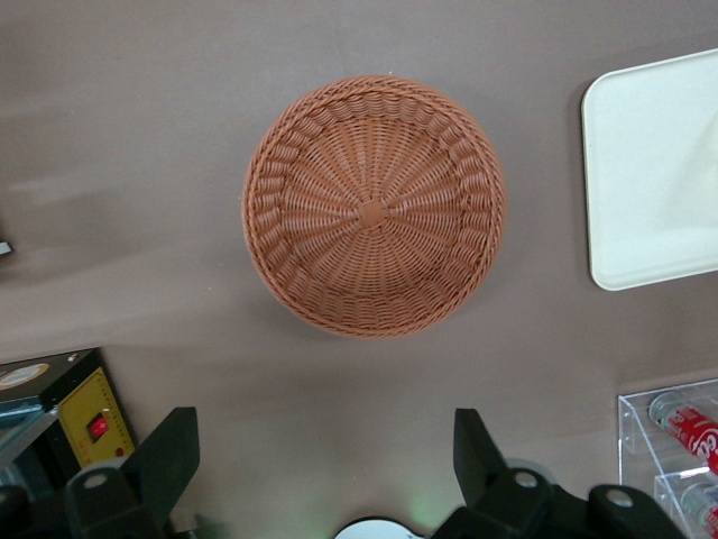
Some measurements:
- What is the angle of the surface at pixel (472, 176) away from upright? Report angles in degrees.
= 31
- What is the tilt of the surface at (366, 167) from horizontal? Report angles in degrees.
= 2
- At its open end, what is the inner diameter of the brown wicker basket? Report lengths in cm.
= 27.3
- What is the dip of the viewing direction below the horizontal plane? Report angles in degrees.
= 74
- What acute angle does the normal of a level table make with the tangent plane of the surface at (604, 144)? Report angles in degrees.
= 89
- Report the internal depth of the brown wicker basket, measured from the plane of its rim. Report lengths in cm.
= 4.9
